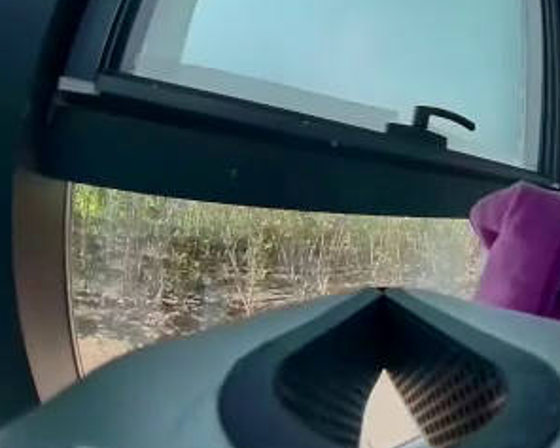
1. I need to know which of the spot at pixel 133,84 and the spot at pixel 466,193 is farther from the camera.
the spot at pixel 466,193
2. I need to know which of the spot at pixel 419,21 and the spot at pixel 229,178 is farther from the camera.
the spot at pixel 419,21
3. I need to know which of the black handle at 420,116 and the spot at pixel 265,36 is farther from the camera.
the black handle at 420,116
